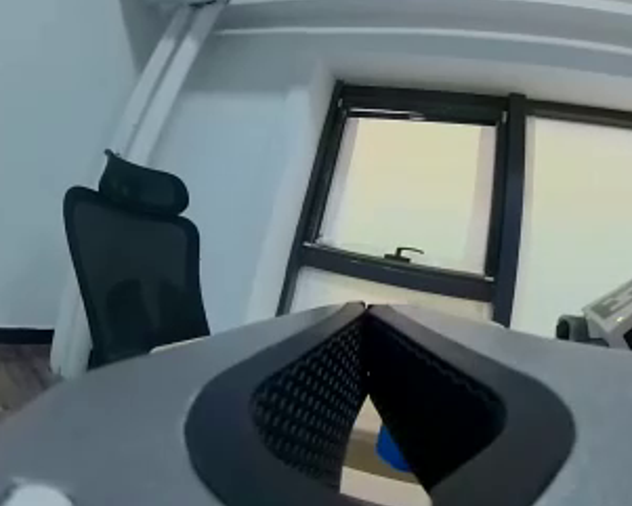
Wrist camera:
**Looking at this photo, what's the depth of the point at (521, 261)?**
4.0 feet

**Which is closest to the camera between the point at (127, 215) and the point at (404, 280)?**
the point at (127, 215)

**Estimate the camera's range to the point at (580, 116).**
3.6 feet

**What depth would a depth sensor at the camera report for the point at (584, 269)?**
3.7 feet

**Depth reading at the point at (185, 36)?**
4.2 feet

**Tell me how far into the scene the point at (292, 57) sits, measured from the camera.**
4.3 feet

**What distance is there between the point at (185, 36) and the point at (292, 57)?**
1.8 feet

